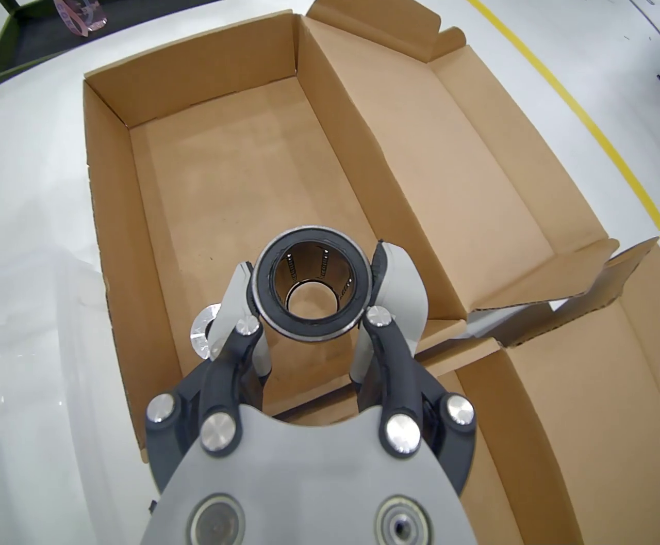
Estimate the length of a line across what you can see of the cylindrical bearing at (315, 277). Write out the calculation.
Actual size ≈ 5.2 cm
Edge pixels: (282, 335), (341, 233)
Apparent size = √((341 - 282)² + (335 - 233)²) = 118 px
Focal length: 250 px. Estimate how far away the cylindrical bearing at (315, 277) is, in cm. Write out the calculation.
Distance from the camera = focal length · actual size / apparent size = 250 · 5.2 / 118 = 11.0 cm
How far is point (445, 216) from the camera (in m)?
0.176
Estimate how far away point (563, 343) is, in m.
0.160
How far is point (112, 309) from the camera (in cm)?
15.1
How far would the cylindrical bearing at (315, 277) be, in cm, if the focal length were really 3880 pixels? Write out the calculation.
Distance from the camera = focal length · actual size / apparent size = 3880 · 5.2 / 118 = 171.0 cm
